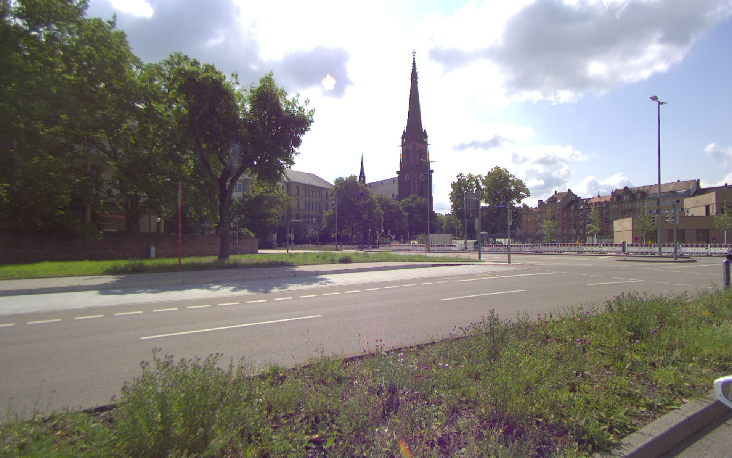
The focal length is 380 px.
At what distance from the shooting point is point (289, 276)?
14296 mm

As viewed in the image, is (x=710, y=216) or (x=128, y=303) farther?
(x=710, y=216)

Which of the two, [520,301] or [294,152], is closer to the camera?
[520,301]

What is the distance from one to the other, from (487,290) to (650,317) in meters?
4.26

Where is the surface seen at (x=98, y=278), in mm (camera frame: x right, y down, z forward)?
(-8826, 1476, 12254)

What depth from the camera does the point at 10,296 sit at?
1010 centimetres

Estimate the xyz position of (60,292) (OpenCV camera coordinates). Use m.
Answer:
(-8.88, 1.67, 10.82)

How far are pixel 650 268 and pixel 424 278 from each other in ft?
37.6

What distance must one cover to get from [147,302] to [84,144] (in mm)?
39795

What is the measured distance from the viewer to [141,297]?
9.90m

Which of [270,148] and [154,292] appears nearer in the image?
[154,292]

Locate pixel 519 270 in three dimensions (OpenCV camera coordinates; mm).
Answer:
(6150, 1503, 15350)

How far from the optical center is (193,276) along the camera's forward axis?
13.3 m

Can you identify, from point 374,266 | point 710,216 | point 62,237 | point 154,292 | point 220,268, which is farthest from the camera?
point 710,216

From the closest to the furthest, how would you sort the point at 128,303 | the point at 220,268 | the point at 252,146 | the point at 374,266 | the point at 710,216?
the point at 128,303
the point at 220,268
the point at 374,266
the point at 252,146
the point at 710,216

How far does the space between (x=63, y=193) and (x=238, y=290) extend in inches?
915

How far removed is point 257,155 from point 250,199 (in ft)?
128

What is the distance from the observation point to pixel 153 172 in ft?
111

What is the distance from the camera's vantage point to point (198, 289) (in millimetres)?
11367

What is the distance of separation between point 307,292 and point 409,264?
333 inches

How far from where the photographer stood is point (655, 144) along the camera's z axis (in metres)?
30.9

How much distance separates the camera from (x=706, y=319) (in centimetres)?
565

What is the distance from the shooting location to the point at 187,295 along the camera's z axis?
34.4 feet
